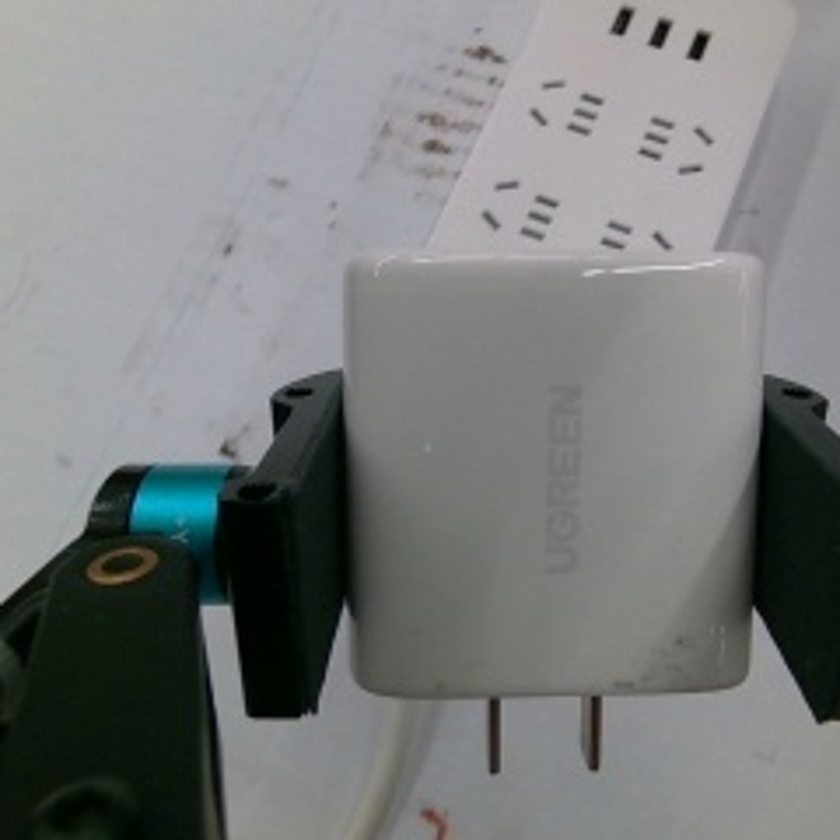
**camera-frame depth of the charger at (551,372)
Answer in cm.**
8.9cm from the camera.

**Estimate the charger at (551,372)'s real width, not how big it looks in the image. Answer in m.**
The charger at (551,372): about 0.049m.

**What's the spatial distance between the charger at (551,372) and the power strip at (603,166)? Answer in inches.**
Around 7.2in.

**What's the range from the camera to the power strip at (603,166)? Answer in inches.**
Looks like 9.8in.

